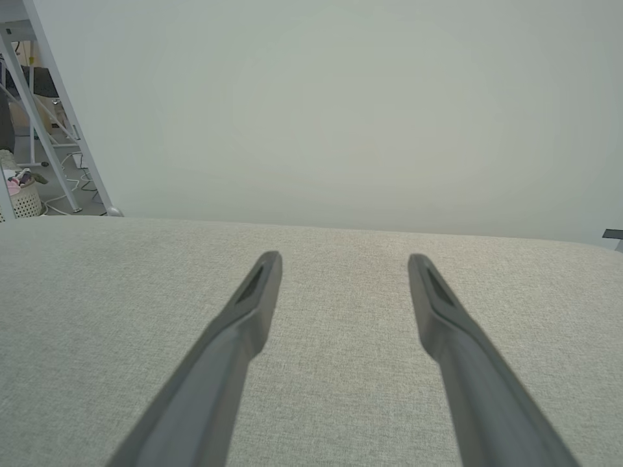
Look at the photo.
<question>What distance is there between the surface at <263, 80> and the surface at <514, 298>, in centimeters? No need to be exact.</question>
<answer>Roughly 53 cm.</answer>
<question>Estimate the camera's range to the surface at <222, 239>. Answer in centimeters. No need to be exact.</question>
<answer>Depth: 46 cm.</answer>
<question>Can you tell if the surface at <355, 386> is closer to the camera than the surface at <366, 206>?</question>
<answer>yep</answer>
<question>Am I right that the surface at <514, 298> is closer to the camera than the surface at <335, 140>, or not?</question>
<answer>yep</answer>
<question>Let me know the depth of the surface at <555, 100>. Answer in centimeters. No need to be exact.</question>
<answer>Looks like 48 cm.</answer>
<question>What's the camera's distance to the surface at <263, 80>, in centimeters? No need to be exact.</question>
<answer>Looks like 59 cm.</answer>
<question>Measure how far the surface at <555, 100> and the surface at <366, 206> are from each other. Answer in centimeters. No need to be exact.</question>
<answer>approx 37 cm</answer>
